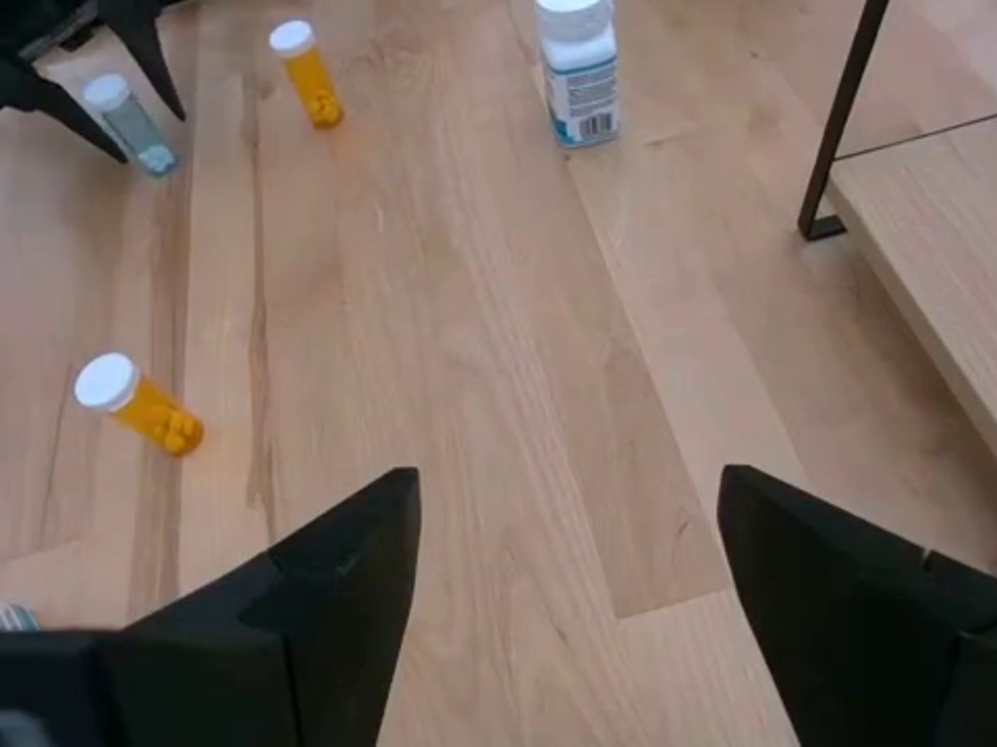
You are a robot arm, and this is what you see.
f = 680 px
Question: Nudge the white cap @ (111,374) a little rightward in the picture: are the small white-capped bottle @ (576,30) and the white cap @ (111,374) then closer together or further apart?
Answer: closer together

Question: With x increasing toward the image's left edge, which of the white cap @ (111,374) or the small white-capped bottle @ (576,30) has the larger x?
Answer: the white cap

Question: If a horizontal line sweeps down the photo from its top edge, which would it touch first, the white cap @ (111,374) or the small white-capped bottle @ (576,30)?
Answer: the small white-capped bottle

